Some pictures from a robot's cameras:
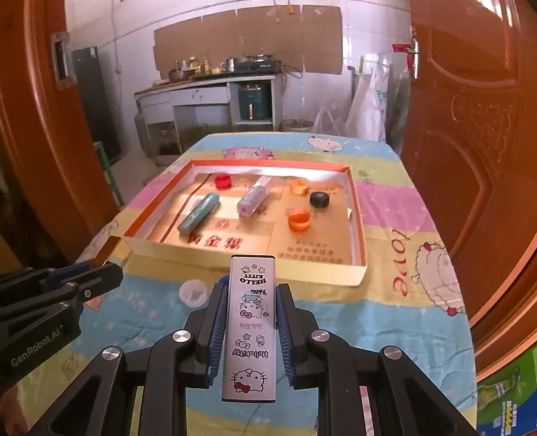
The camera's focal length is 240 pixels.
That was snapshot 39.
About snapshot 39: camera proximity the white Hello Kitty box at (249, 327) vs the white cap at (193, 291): white Hello Kitty box
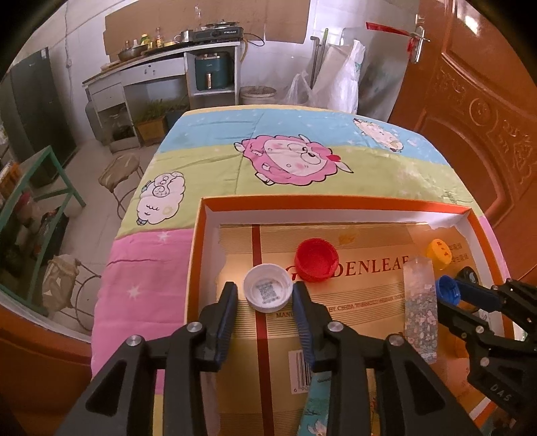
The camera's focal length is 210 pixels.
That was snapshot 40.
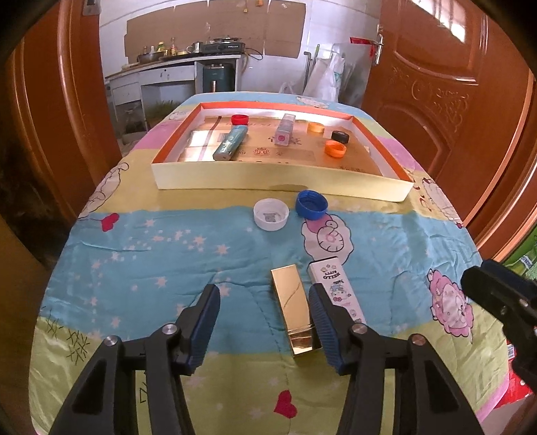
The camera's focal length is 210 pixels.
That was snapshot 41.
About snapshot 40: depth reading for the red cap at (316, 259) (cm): 14
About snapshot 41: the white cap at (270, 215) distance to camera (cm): 18
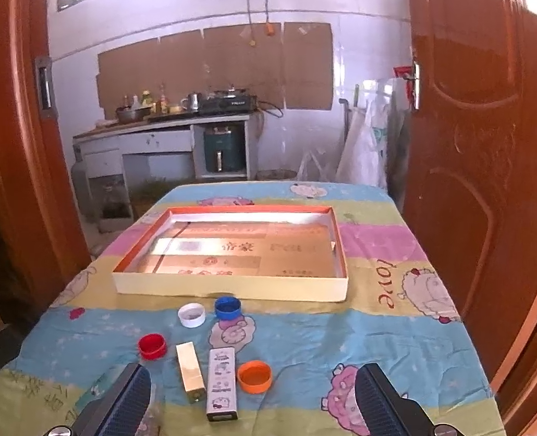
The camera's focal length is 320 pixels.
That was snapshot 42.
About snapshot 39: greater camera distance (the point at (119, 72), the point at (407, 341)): point at (119, 72)
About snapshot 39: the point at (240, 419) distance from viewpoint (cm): 14
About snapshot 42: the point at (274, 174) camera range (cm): 225
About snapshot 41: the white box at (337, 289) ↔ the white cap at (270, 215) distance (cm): 9
